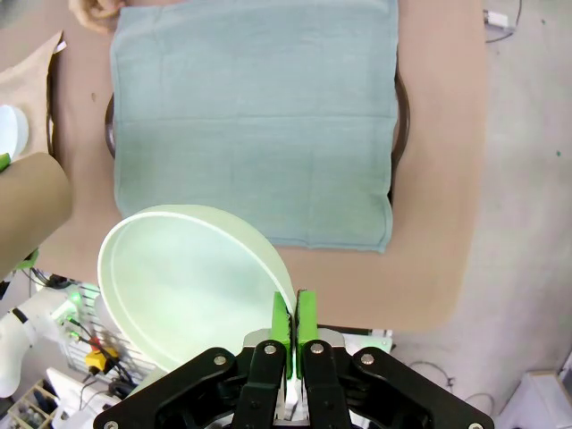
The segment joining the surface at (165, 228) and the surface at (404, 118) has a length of 11.6 in.
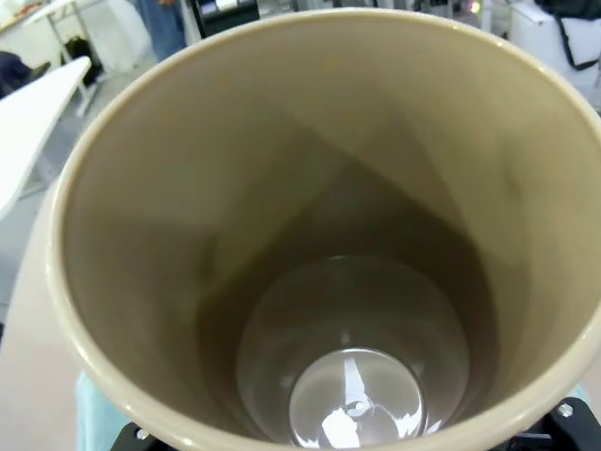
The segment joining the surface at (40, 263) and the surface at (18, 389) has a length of 5.8 in.
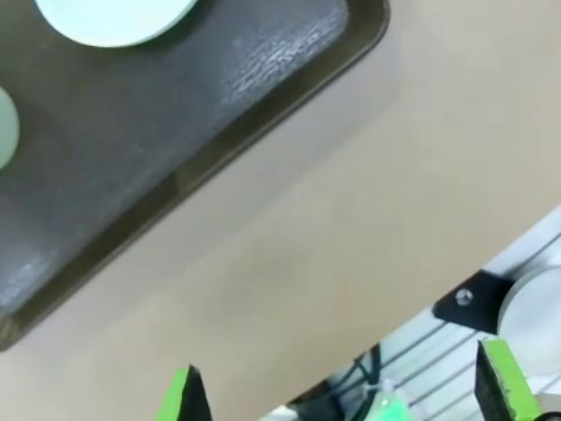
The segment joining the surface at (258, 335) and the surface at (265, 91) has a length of 6.7 in.
